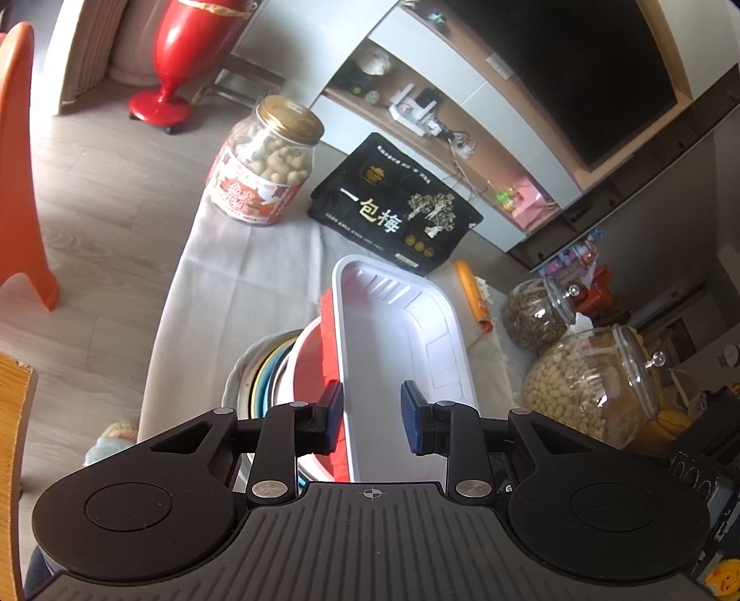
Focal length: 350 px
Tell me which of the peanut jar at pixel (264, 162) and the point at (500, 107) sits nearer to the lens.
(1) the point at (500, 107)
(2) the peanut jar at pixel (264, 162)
(2)
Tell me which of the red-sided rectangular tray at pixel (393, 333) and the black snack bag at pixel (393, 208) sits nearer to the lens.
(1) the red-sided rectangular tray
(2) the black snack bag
(1)
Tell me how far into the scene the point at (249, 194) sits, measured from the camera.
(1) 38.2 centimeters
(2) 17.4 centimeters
(1)
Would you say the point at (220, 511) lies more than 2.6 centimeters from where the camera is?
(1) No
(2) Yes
(2)
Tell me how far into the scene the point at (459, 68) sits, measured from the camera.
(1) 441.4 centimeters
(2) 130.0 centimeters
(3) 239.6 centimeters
(2)
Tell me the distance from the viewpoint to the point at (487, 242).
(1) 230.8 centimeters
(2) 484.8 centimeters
(1)
